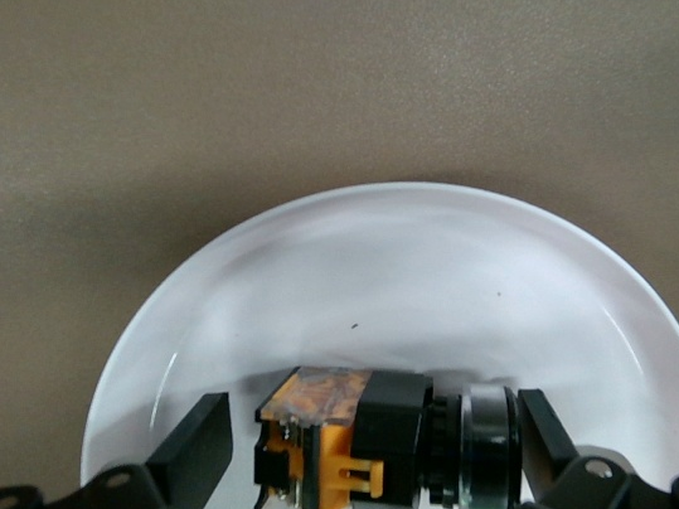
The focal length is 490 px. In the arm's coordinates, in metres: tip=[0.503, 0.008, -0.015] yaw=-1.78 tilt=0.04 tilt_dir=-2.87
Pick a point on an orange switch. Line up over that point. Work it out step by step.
Orange switch: pixel (379, 449)
Going straight down, the gripper lands at: (373, 399)
Error right in the picture: about 0.003 m
Error up in the picture: about 0.010 m, ignoring height (the point only appears below the landing spot because of the viewpoint)
Picture right, in the arm's axes = (cos(yaw), sin(yaw)) = (cos(-1.78), sin(-1.78)) = (-0.208, -0.978)
Picture up, in the arm's axes = (-sin(yaw), cos(yaw)) = (0.978, -0.208)
Move = error right * picture right + error up * picture up = 0.003 * (-0.208, -0.978) + 0.010 * (0.978, -0.208) = (0.009, -0.005) m
New position = tip + move = (0.503, 0.008) + (0.009, -0.005) = (0.512, 0.003) m
Distance to move = sqrt(0.009^2 + (-0.005)^2) = 0.010 m
Already lined up (within 0.02 m)? 0.010 < 0.02, so yes
